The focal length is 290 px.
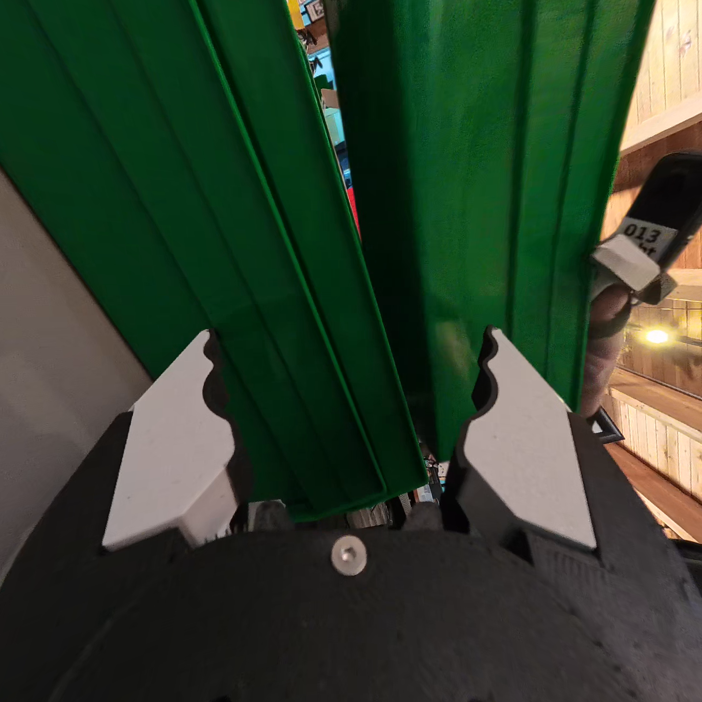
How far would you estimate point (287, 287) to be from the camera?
0.13 meters

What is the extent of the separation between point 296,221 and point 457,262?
7.6 cm

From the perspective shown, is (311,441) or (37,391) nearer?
(37,391)

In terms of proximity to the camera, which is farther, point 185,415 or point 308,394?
point 308,394

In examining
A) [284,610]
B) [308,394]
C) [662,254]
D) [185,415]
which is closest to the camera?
[284,610]

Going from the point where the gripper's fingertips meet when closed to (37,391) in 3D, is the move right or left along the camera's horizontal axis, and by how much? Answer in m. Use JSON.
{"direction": "left", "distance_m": 0.117}

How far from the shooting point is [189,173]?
0.367 ft

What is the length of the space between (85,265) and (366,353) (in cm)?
13.2

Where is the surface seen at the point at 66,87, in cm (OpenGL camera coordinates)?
(-9.9, 9.2, -10.2)

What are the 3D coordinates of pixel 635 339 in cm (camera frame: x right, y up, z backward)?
(328.1, 13.3, -339.9)

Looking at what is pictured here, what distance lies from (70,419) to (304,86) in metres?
0.15

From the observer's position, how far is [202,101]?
0.335 feet

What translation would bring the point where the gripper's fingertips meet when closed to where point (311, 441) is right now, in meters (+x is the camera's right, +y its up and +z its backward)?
(-0.022, -0.066, -0.014)

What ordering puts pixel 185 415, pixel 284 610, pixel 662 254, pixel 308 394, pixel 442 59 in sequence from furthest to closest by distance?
pixel 662 254 > pixel 308 394 > pixel 442 59 > pixel 185 415 > pixel 284 610

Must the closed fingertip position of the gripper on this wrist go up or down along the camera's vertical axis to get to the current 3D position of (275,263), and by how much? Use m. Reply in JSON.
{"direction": "up", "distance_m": 0.022}

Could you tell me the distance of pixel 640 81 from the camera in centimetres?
254.7

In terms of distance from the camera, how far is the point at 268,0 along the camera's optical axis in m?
0.09

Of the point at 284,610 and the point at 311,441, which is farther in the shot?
the point at 311,441

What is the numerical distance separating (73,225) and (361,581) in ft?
0.55

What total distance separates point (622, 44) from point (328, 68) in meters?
4.36

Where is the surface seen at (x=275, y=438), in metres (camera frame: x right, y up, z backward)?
(-0.042, -0.049, -0.166)

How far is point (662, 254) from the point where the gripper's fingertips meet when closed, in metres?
0.26

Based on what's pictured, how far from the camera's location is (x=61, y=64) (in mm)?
100

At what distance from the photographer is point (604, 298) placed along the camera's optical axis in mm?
176

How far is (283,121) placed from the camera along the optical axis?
4.17 inches

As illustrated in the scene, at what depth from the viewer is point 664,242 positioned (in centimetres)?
22.2

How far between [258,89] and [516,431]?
0.14 m
